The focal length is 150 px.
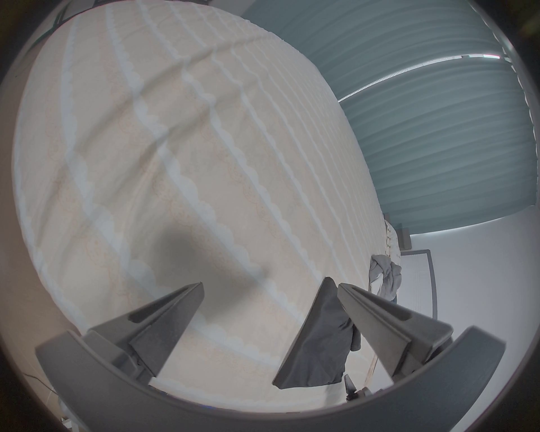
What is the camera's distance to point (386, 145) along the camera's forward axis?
3.524ft

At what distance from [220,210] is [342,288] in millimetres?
127

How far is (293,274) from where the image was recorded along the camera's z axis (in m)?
0.200

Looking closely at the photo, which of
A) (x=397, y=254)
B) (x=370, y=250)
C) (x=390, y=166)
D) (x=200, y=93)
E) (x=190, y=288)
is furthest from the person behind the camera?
(x=390, y=166)

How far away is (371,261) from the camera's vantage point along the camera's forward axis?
21.97 inches

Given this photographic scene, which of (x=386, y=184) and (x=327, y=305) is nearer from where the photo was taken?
(x=327, y=305)

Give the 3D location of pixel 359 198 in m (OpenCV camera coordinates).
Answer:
(0.379, -0.073, 0.550)

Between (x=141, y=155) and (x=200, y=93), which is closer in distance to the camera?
(x=141, y=155)

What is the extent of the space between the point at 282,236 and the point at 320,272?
11.9cm

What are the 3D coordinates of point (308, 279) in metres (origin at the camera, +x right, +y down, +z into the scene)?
(0.064, 0.103, 0.222)

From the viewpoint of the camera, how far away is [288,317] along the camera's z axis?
17.9cm

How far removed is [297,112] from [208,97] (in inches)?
9.28

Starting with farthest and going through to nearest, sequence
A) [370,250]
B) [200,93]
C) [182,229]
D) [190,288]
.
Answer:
[370,250], [200,93], [182,229], [190,288]

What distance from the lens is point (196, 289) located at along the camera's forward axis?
8.0 centimetres

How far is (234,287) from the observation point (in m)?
0.138

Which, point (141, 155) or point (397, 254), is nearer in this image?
point (141, 155)

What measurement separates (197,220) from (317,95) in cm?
67.0

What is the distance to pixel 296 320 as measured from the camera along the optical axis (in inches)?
7.39

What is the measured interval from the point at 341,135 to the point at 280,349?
760 millimetres

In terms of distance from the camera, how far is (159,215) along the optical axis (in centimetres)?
10.4

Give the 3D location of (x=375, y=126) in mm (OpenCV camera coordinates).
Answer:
(994, -828, 1036)

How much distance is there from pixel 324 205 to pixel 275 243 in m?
0.168

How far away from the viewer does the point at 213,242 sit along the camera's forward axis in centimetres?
13.3
